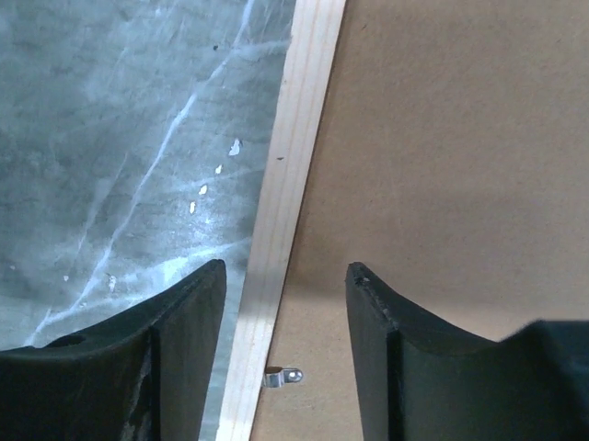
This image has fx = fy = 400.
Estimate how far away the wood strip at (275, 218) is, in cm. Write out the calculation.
Real size ≈ 1.6 cm
Edges: (257, 215), (296, 223)
Apparent size = √((296 − 257)² + (223 − 215)²) = 40 px
Depth = focal length × real size / apparent size = 400 × 1.6 / 40 = 16.0 cm
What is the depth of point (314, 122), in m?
0.144
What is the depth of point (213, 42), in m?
0.141
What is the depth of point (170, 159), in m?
0.156
